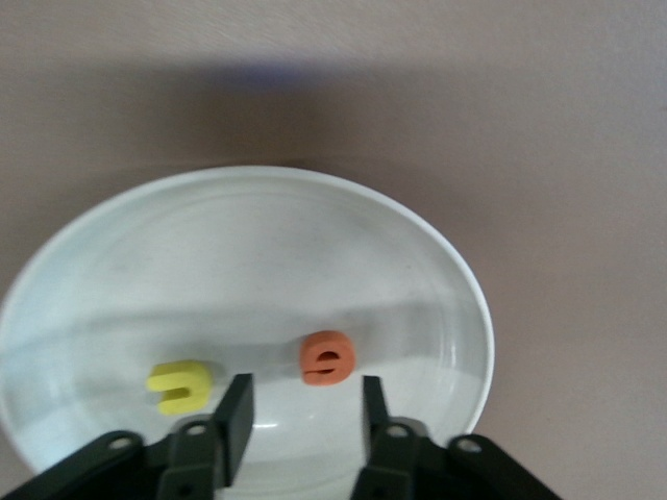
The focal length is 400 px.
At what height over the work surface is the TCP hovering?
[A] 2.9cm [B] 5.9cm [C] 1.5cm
[A]
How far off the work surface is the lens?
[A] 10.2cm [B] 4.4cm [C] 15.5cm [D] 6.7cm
[C]
